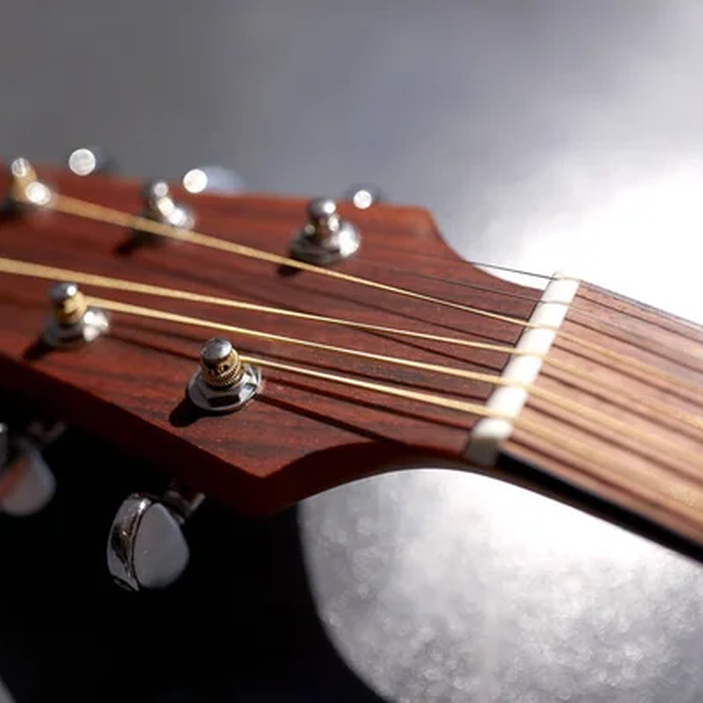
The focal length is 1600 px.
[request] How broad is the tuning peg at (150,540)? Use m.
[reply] 0.018 m
